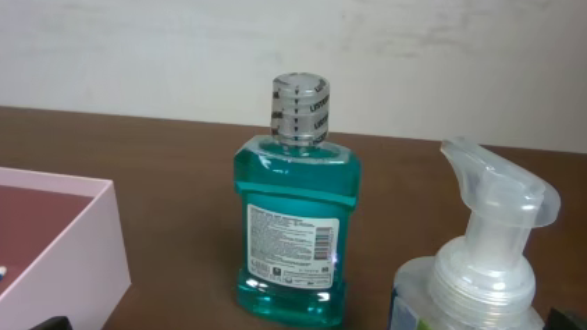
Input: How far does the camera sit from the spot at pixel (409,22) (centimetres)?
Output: 55.4 centimetres
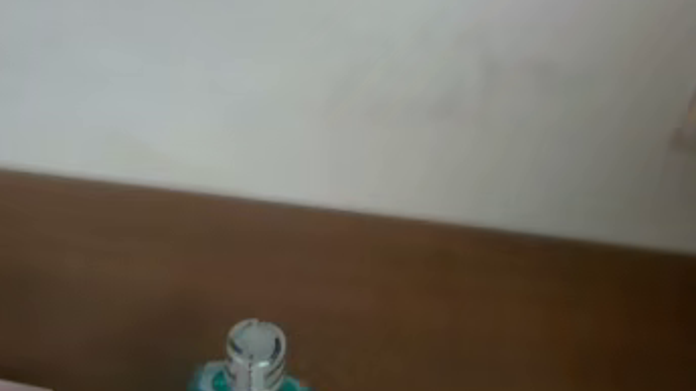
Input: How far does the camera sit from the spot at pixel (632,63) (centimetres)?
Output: 61.0 centimetres
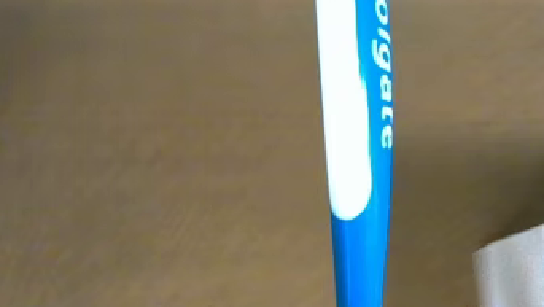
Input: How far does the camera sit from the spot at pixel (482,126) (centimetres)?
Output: 31.9 centimetres
